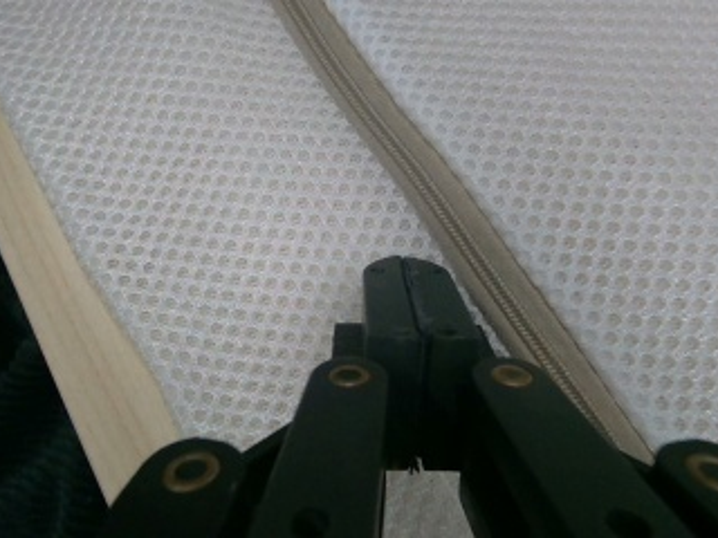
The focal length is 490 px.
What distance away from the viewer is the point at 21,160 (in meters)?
0.133

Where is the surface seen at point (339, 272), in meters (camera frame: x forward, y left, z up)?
(0.117, 0.005, -0.001)

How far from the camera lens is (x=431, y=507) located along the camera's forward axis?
3.76 inches

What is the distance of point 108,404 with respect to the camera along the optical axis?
0.384 ft

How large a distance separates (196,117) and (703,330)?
133 millimetres

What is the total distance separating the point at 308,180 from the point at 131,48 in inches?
2.59

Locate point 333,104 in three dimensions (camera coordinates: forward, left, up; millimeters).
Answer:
(127, 7, 43)

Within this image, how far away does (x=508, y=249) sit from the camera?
0.373 ft

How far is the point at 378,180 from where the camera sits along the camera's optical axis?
0.121 m

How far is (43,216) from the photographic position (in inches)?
5.06

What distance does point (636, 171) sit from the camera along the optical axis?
11.4 centimetres

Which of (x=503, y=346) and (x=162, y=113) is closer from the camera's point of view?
(x=503, y=346)

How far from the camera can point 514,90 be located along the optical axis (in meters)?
0.121

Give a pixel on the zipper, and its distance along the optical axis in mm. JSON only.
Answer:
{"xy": [467, 249], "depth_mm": 115}

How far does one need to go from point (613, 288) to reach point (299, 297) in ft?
0.237

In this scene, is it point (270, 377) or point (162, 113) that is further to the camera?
point (162, 113)

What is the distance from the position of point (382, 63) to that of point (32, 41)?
0.102 meters
